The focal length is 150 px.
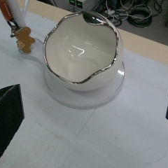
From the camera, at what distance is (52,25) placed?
41.4 cm

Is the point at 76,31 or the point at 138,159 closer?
the point at 138,159

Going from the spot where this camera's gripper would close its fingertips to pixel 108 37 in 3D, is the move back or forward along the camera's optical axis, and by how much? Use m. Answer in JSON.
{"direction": "forward", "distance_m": 0.136}

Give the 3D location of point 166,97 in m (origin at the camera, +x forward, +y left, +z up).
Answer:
(0.290, -0.155, -0.026)

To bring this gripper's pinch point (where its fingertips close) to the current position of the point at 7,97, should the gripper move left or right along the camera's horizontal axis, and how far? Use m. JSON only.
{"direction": "left", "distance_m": 0.041}

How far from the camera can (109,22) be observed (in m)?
0.234

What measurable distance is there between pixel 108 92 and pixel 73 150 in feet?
0.385

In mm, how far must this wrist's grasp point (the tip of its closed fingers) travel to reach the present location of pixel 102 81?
129

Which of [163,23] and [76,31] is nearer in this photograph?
[76,31]

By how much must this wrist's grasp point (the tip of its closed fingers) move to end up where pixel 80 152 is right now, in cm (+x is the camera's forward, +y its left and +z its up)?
(13.2, 1.1, -10.5)

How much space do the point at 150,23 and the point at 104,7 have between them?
0.454 metres

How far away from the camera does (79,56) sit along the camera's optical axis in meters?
0.314

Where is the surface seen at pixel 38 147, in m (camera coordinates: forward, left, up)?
(0.250, 0.077, -0.106)

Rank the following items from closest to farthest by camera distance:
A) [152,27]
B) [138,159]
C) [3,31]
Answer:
1. [138,159]
2. [3,31]
3. [152,27]

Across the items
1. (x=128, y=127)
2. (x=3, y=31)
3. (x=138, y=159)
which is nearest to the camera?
(x=138, y=159)

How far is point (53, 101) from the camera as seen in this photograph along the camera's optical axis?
0.293m

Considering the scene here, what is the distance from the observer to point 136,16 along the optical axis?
1.430m

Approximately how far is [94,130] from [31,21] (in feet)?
1.149

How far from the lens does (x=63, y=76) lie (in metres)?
0.290

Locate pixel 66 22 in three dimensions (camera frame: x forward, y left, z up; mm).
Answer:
(268, 30, 109)

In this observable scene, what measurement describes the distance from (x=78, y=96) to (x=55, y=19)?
0.287 meters

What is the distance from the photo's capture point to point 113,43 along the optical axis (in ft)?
0.793

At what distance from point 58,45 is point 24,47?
9.0 cm

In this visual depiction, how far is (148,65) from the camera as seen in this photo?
1.085 feet

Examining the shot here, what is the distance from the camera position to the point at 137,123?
0.876ft

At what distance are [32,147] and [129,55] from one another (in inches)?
10.70

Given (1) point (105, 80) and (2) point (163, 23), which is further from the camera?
(2) point (163, 23)
